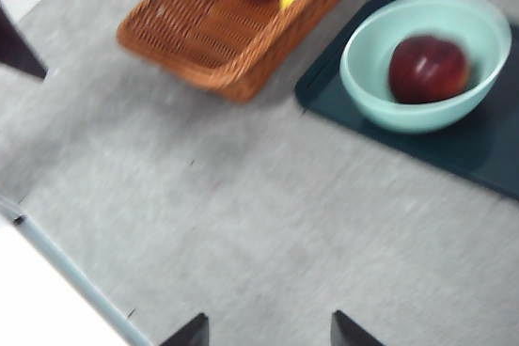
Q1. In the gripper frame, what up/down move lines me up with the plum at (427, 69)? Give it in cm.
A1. It's 6.5 cm up.

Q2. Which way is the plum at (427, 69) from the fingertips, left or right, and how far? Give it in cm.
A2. Best guess: 11.9 cm to the right.

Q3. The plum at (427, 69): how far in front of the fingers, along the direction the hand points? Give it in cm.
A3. It's 23.6 cm.

